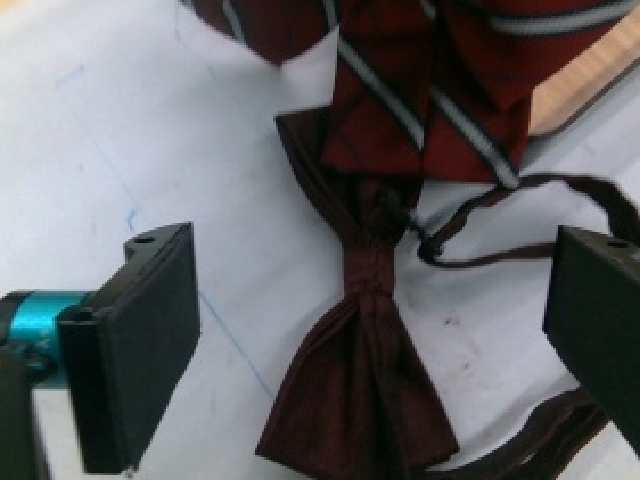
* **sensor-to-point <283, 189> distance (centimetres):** 17.9
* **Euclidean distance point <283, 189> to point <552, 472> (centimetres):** 12.0
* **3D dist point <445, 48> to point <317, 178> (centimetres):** 5.4
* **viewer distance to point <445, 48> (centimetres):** 14.3
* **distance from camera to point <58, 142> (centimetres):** 18.8
